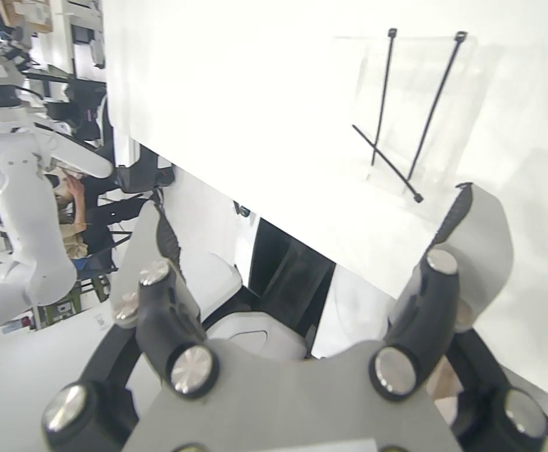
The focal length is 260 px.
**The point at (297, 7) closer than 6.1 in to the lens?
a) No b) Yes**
a

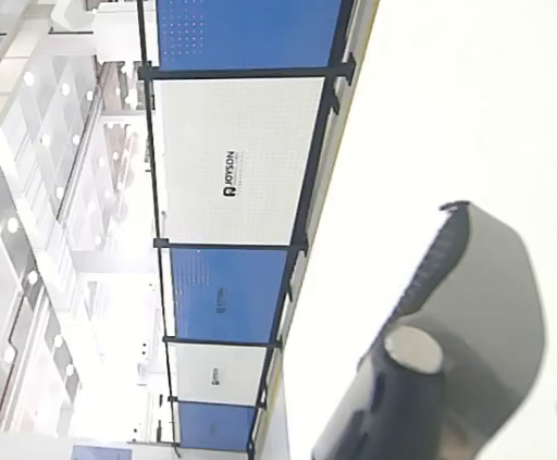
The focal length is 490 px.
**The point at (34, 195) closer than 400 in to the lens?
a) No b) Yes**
b

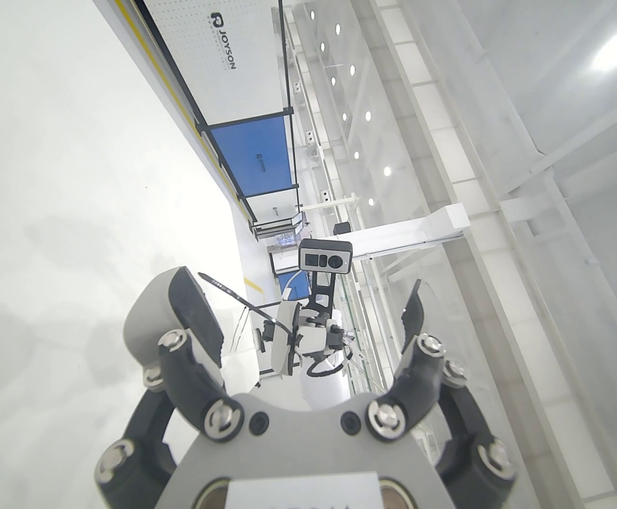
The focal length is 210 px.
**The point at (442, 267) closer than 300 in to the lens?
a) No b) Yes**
b

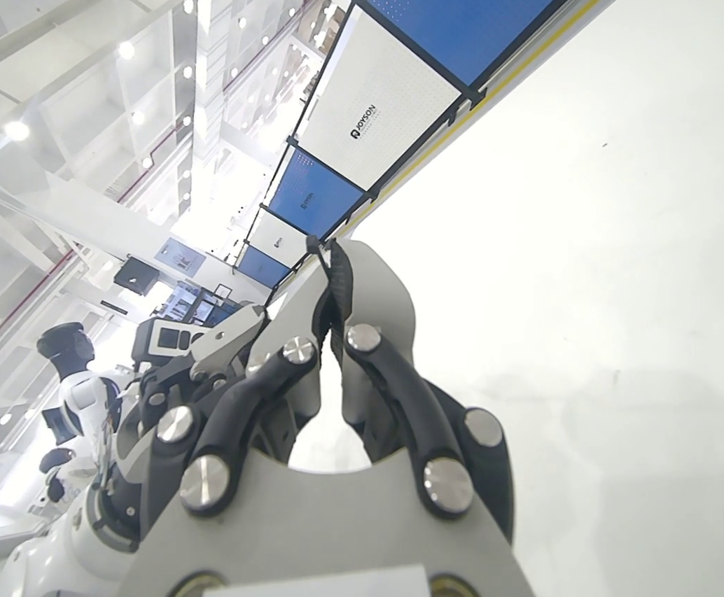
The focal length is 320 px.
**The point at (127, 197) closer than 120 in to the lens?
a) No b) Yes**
a

